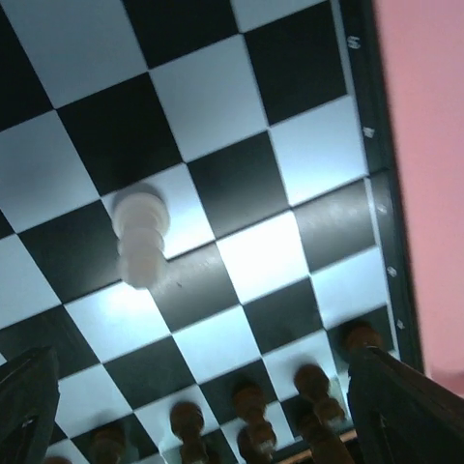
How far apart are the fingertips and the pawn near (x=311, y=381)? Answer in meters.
0.103 meters.
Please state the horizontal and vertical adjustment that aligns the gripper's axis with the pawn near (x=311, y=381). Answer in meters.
Right 0.051 meters and down 0.066 meters.
